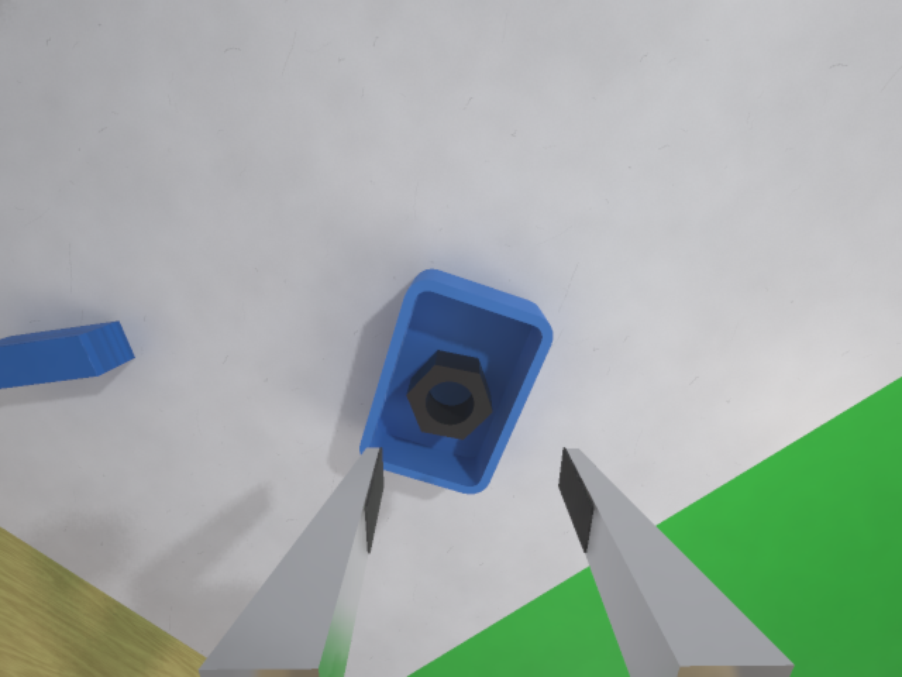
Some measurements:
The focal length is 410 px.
Going 14 cm along the direction the fingers point: short of the tray @ [464, 334] still?
Options: Yes | No
No
Must the jaws be moved left so they line up with the nut @ [443, 413]?
Options: Yes | No
Yes
Q: in the end effector's frame, how should the end effector translate to align with the block @ [62, 354]?
Options: left 19.8 cm, then up 1.5 cm | right 19.8 cm, then up 1.5 cm
left 19.8 cm, then up 1.5 cm
According to the camera on the gripper, do we move up or down to point at the tray @ [464, 334]?
Options: up | down
up
Along the gripper's own up/down axis, how far is the point at [668, 224] from the gripper's pointing line?
Options: up 7.6 cm | down 7.6 cm
up 7.6 cm
